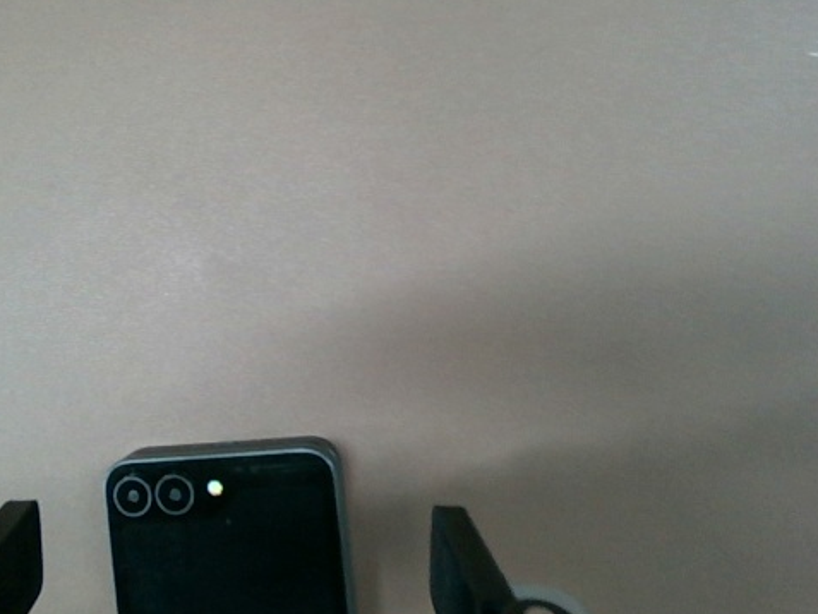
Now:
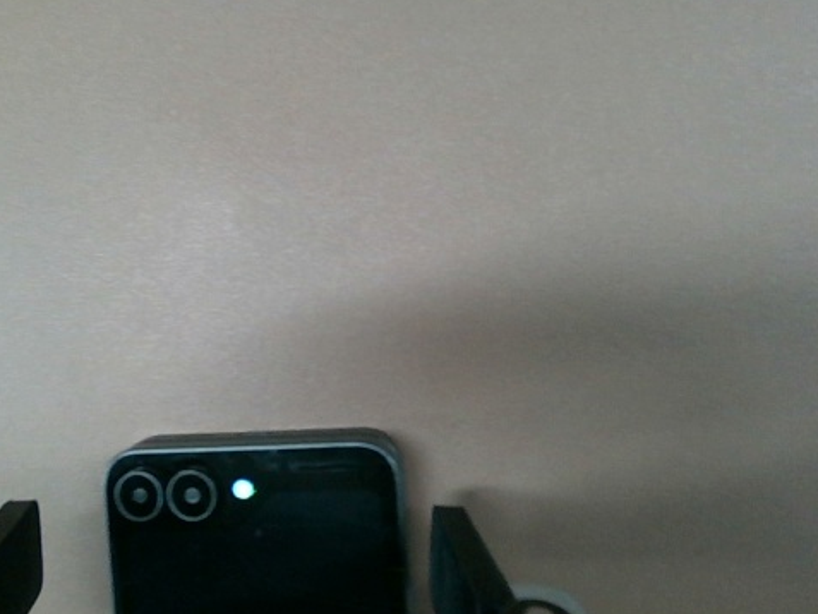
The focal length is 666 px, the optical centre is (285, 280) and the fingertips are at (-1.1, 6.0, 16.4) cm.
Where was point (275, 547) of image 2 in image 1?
[242, 534]
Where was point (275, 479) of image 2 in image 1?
[240, 479]
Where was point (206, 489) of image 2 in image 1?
[186, 489]
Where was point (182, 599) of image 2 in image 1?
[169, 577]
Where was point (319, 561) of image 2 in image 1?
[276, 544]
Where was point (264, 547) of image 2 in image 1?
[233, 534]
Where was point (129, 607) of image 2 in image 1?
[127, 587]
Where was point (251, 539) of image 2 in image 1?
[222, 527]
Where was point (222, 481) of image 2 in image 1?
[198, 482]
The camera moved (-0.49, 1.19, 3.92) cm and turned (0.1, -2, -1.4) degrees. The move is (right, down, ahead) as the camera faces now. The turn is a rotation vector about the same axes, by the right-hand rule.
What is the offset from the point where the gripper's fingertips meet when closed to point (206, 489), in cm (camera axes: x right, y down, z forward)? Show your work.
Same point in image 1: (186, 489)
Lens distortion: small
Corrected for the turn = (186, 489) rotated by (-0.1, 2, 1.4) degrees = (205, 487)
Parallax in y = 487 - 489 = -2 px, too small to triangulate
Estimated depth ~ 15.8 cm
Right of the camera = (x - centre x) * depth / focal length = (206 - 285) * 15.8 / 666 = -1.9 cm
Down from the camera = (y - centre y) * depth / focal length = (489 - 280) * 15.8 / 666 = 5.0 cm
From the fingertips = (right, down, depth) - fingertips = (-1.9, 5.0, 15.8) - (-1.1, 6.0, 16.4) = (-0.8, -1.0, -0.6) cm
Between the fingers? maybe
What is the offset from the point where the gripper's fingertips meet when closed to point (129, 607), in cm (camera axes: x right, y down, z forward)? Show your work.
Same point in image 1: (127, 587)
Lens distortion: small
Corrected for the turn = (127, 587) rotated by (-0.1, 2, 1.4) degrees = (144, 582)
Parallax in y = 582 - 607 = -25 px
Pixels from centre = 582 - 280 = 302 px
Depth = (focal length * move down - pixels from centre * move ahead) / parallax = (666 * 1.19 - 302 * 3.92) / (-25) = (792.54 - 1183.84) / (-25) = -391.3 / (-25) = 15.7 cm
Right of the camera = (x - centre x) * depth / focal length = (129 - 285) * 15.7 / 666 = -3.7 cm
Down from the camera = (y - centre y) * depth / focal length = (607 - 280) * 15.7 / 666 = 7.7 cm
From the fingertips = (right, down, depth) - fingertips = (-3.7, 7.7, 15.7) - (-1.1, 6.0, 16.4) = (-2.6, 1.7, -0.7) cm
Between the fingers? maybe
